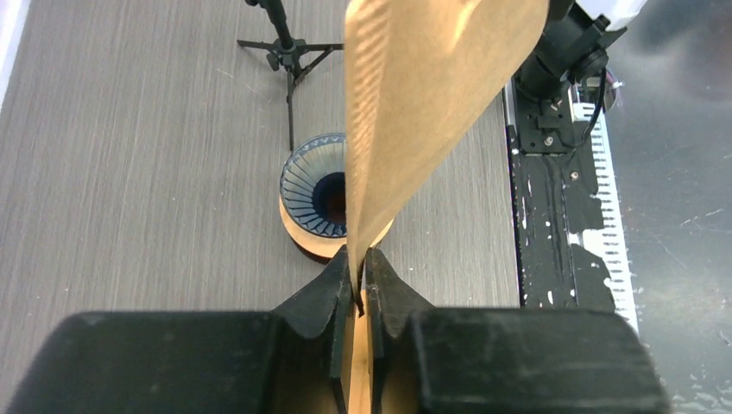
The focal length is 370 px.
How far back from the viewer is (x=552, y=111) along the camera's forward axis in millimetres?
488

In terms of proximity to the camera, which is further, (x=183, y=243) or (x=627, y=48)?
(x=627, y=48)

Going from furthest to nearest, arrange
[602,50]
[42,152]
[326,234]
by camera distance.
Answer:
[42,152] > [602,50] > [326,234]

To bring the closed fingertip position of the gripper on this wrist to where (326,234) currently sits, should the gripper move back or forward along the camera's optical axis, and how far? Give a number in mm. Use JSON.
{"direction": "forward", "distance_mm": 178}

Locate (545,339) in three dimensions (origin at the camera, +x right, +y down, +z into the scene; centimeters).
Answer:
(1.6, 1.1, 3.2)

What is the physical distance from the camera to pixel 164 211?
0.481 metres

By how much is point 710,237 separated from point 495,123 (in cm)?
29.3

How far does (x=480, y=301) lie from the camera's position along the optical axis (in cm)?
44.4

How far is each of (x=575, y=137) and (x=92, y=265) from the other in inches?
25.18

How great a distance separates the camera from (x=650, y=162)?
47.7 centimetres

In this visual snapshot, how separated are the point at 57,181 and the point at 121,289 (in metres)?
0.180

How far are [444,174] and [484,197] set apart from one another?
0.189ft

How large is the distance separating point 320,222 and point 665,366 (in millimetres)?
420

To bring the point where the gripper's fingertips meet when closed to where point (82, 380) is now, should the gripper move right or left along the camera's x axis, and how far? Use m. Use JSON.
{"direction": "left", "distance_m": 0.021}

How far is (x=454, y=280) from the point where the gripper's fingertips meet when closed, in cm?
32.7

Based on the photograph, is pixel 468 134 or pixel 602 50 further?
pixel 468 134

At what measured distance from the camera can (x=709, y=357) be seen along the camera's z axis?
418 mm

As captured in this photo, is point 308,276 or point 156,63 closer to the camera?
point 308,276

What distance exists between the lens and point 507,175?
0.480 meters

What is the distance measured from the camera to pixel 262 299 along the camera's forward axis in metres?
0.451

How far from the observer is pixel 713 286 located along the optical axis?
43.7cm

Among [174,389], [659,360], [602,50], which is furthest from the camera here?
[659,360]

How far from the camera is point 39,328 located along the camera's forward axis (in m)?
0.449

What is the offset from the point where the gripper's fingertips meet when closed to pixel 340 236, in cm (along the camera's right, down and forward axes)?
(-1.9, 0.6, 17.1)

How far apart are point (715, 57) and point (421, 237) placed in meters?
0.482

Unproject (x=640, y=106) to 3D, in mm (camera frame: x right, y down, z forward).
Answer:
(369, -139, 497)

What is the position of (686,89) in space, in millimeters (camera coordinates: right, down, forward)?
(435, -163, 500)
